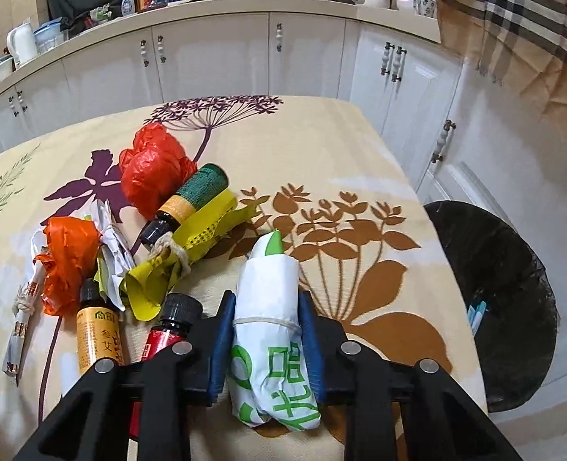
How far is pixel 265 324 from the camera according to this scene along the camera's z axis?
9.4cm

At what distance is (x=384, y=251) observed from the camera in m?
0.156

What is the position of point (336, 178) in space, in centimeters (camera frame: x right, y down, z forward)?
(4.3, -4.1, 20.1)

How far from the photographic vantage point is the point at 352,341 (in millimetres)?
82

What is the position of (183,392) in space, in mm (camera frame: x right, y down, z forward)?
(-28, 46, 59)

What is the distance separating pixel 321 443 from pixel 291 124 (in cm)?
26.9

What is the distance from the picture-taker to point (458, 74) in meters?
0.409

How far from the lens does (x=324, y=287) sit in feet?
0.457

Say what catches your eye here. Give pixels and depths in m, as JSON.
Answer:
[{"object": "green bottle", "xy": [187, 203], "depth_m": 0.150}, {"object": "yellow bottle", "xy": [96, 333], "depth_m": 0.092}, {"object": "orange bag", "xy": [69, 266], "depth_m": 0.106}, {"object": "white-and-green paper roll", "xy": [268, 321], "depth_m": 0.095}, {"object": "red bottle", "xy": [165, 333], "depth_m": 0.099}, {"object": "red bag", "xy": [152, 168], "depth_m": 0.144}]

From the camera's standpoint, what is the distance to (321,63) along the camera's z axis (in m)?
0.899

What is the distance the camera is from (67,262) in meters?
0.106

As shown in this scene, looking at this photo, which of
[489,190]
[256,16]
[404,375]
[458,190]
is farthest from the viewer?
[256,16]

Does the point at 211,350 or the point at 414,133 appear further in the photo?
the point at 414,133

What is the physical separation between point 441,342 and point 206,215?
0.491 feet

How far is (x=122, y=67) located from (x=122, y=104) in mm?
173

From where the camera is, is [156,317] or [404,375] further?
[156,317]

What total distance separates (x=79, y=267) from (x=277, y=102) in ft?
0.932

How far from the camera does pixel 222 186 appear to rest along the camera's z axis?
174 millimetres
